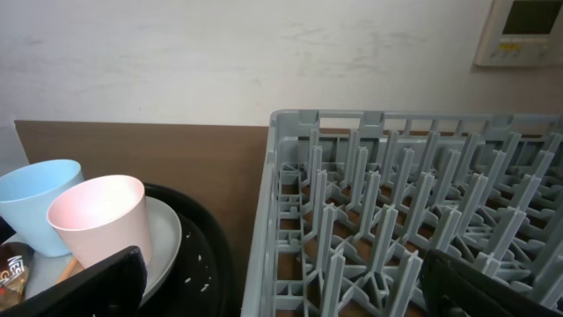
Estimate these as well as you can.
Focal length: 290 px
<question>Is it the point at (334, 131) or the point at (480, 289) that's farther from the camera?</question>
<answer>the point at (334, 131)</answer>
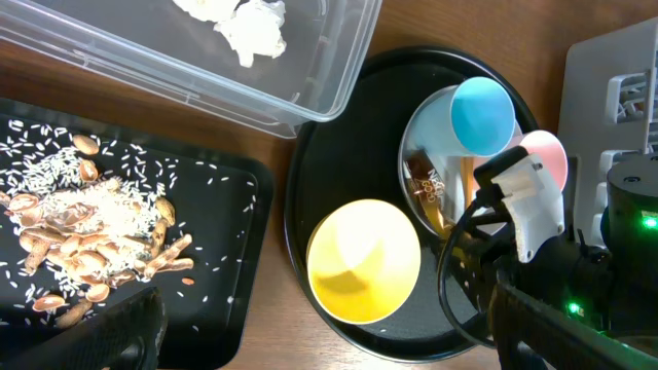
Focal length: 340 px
<question>Is it the point at (409, 298) or the point at (117, 248) that's farther from the camera?</question>
<answer>the point at (409, 298)</answer>
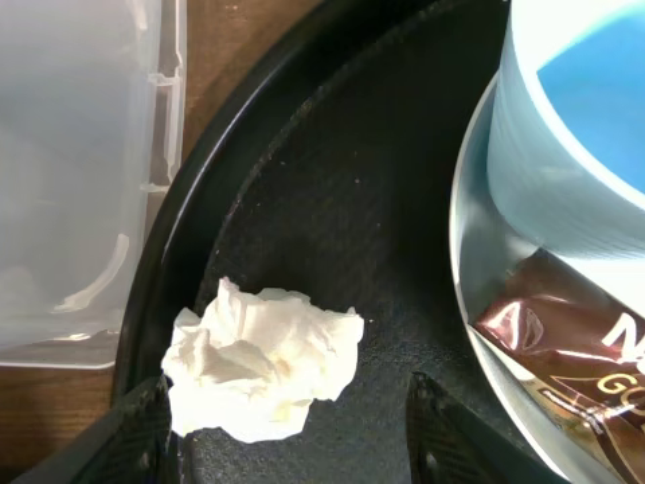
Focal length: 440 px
<question>Is it the point at (35, 211) or the point at (411, 277) that's farther from the camera?</question>
<answer>the point at (35, 211)</answer>
